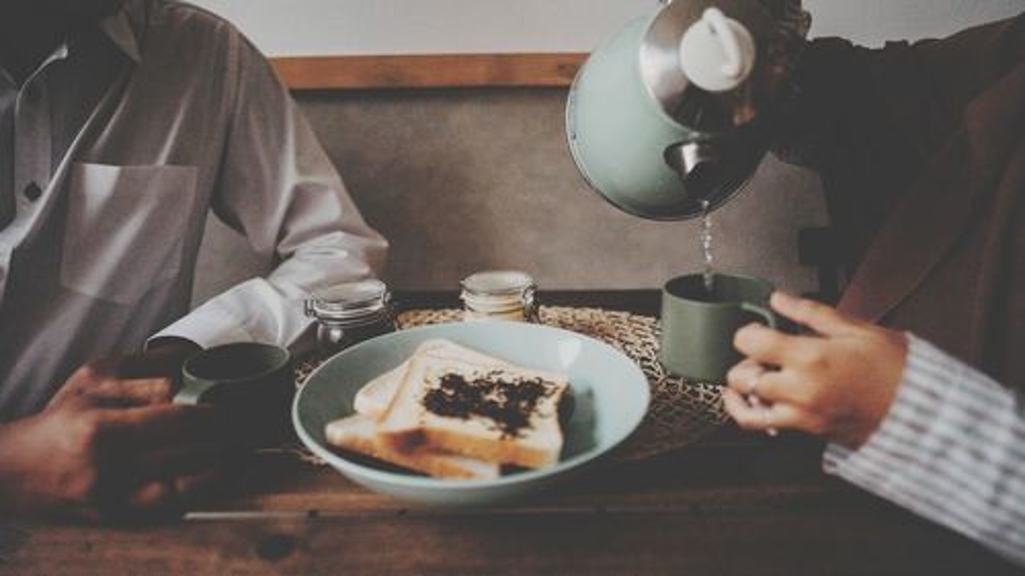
longest dimension the toast slice near (x=478, y=413) 11 cm
gripper aperture needed for the small cup near (x=242, y=386)? 8 cm
If you measured straight from the small cup near (x=242, y=386) to the toast slice near (x=478, y=413) with a ruler, what would you get? 15 cm
